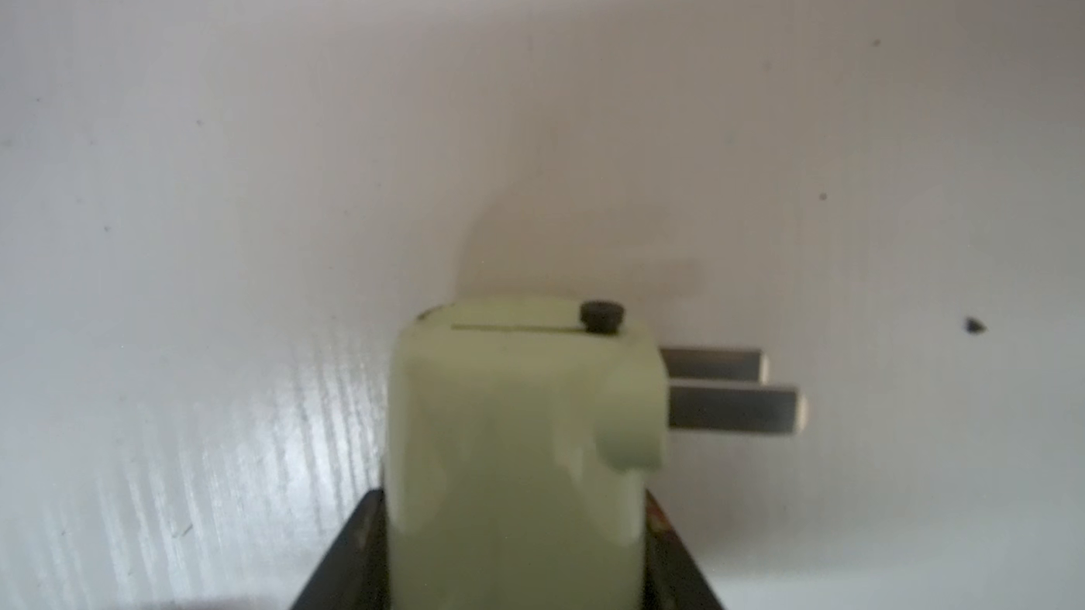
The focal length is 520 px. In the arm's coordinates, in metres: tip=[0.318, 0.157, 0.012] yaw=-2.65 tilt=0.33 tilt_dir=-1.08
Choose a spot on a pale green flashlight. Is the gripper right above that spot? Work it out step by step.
Pale green flashlight: at (516, 497)
Spot straight below the gripper: (511, 526)
Error right in the image ~ 0.000 m
Error up in the image ~ 0.019 m
Image right, in the arm's axes = (cos(yaw), sin(yaw)) = (cos(-2.65), sin(-2.65)) = (-0.882, -0.472)
Image up, in the arm's axes = (-sin(yaw), cos(yaw)) = (0.472, -0.882)
Move = error right * image right + error up * image up = 0.000 * (-0.882, -0.472) + 0.019 * (0.472, -0.882) = (0.009, -0.017) m
Target = tip + move = (0.318, 0.157) + (0.009, -0.017) = (0.327, 0.140) m
Distance to move = sqrt(0.009**2 + (-0.017)**2) = 0.019 m
Lined up (within 0.02 m)? 0.019 < 0.02, so yes
